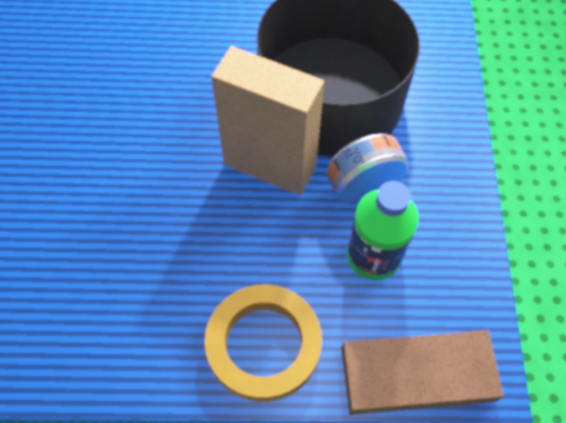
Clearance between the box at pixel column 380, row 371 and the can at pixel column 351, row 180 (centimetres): 15.7 cm
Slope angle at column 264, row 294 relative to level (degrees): 1°
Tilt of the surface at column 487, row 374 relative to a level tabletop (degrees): 0°
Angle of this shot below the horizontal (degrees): 61°
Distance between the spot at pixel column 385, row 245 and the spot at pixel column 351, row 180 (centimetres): 9.1 cm
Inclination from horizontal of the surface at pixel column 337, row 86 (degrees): 0°
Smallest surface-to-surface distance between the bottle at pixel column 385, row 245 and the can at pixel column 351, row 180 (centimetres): 3.1 cm
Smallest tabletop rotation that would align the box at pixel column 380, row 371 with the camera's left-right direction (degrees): 4°
